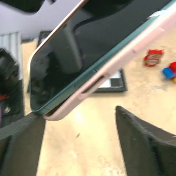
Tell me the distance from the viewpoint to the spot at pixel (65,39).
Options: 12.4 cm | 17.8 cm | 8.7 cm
12.4 cm
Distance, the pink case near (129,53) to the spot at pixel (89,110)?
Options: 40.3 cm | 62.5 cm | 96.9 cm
40.3 cm
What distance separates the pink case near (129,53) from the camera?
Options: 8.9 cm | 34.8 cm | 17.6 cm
8.9 cm
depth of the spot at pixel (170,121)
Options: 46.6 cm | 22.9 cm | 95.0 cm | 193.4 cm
46.6 cm
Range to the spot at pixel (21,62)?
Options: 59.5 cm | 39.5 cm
59.5 cm
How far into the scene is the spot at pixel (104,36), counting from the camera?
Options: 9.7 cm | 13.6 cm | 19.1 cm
9.7 cm
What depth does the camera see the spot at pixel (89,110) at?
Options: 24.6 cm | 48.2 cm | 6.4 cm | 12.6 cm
48.2 cm
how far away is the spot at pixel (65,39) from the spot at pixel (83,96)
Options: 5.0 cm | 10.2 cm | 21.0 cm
5.0 cm
